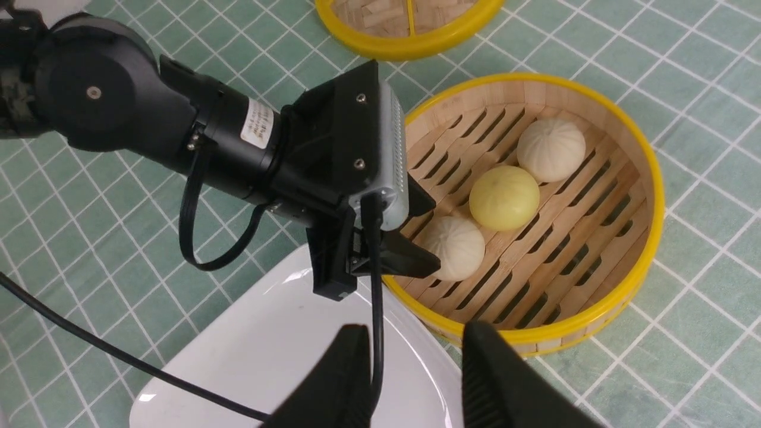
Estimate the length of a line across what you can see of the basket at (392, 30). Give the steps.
True span ≈ 16.3 cm
Edge pixels: (329, 30), (478, 30)
Apparent span = 478 - 329 = 149 px
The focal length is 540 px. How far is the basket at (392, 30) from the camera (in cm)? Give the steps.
Depth = focal length × true span / apparent span = 540 × 16.3 / 149 = 59.1 cm
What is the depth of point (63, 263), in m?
0.570
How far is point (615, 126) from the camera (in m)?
0.428
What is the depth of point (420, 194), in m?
0.401
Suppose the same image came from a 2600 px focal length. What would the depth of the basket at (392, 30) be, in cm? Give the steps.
Depth = focal length × true span / apparent span = 2600 × 16.3 / 149 = 284.4 cm
